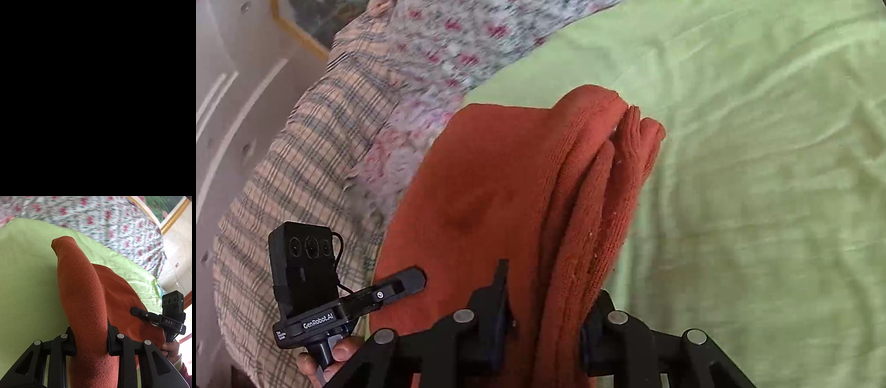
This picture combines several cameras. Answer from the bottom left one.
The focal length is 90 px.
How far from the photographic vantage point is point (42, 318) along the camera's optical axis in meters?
0.158

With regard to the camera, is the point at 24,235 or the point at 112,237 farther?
the point at 112,237

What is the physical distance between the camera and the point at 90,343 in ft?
0.241

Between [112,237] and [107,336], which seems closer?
[107,336]

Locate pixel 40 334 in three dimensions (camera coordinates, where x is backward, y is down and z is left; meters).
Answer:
(-0.137, 0.081, 0.106)

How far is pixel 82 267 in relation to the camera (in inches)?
3.98

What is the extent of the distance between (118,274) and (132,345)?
0.426 metres

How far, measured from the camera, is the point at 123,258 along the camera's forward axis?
1.895 ft

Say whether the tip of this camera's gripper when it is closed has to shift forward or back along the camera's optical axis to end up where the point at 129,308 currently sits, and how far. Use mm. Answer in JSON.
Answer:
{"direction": "forward", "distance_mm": 65}

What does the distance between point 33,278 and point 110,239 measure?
0.494m

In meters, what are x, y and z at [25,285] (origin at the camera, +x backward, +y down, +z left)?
(-0.169, -0.017, 0.166)

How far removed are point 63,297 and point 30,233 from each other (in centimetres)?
37.2

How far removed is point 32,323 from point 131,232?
0.689 metres

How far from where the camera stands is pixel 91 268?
0.345 ft

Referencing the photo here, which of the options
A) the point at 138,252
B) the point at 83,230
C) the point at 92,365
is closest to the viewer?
the point at 92,365

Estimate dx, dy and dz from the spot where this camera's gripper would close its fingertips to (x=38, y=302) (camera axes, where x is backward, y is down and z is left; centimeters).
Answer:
(-4.3, -1.7, 12.0)

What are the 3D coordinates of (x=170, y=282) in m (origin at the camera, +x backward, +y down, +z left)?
(-1.484, -0.227, -1.622)

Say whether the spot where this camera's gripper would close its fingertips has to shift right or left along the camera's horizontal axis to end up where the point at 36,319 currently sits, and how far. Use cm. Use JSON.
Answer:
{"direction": "left", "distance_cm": 11.5}

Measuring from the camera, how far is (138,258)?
0.667m

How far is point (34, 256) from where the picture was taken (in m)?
0.224

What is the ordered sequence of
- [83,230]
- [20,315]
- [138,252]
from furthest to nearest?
[138,252] → [83,230] → [20,315]

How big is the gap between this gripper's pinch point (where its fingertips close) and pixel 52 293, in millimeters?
130

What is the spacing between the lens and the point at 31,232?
0.251 metres

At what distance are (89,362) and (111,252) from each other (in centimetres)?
55.8

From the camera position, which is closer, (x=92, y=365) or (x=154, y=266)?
(x=92, y=365)

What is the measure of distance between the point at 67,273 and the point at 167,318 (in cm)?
19.0

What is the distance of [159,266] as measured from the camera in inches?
30.88
